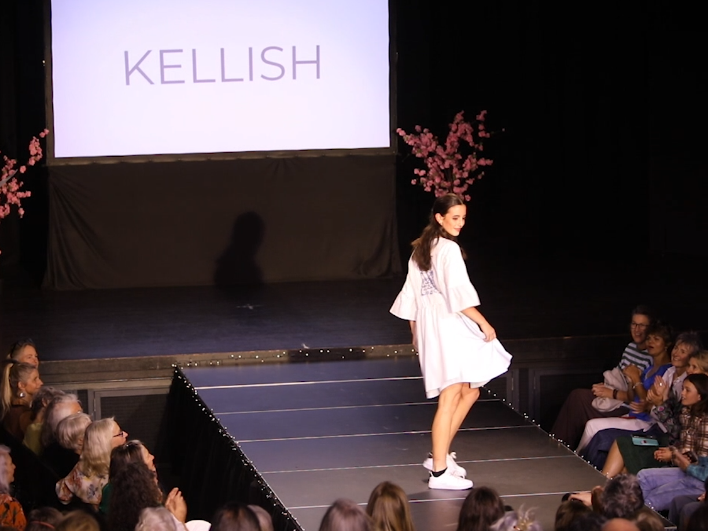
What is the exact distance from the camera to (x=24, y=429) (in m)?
11.0

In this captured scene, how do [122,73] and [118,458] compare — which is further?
[122,73]

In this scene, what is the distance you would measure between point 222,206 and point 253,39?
1.21m

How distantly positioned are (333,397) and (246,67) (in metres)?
5.22

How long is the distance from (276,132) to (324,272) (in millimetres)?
1108

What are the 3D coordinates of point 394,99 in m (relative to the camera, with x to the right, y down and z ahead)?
(0.29, -1.19, 17.69)

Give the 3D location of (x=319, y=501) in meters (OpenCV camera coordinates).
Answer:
(-0.13, 0.90, 9.45)

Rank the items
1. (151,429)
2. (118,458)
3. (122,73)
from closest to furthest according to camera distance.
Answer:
(118,458), (151,429), (122,73)

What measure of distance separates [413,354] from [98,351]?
1792 millimetres

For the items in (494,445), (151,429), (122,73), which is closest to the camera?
(494,445)

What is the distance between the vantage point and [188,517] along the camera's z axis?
40.8 ft

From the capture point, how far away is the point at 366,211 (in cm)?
1778

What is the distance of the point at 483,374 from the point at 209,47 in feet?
26.2

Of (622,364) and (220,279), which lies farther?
(220,279)

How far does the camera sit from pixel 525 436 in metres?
11.1

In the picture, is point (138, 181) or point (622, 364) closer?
point (622, 364)

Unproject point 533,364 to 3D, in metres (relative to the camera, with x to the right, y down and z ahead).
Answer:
(0.99, 0.54, 13.61)

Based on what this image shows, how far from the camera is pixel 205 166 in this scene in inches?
687

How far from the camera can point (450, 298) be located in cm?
946

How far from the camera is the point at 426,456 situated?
1053 centimetres

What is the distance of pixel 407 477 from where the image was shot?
32.9 ft

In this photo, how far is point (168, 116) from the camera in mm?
17233

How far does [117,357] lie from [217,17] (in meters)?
4.71
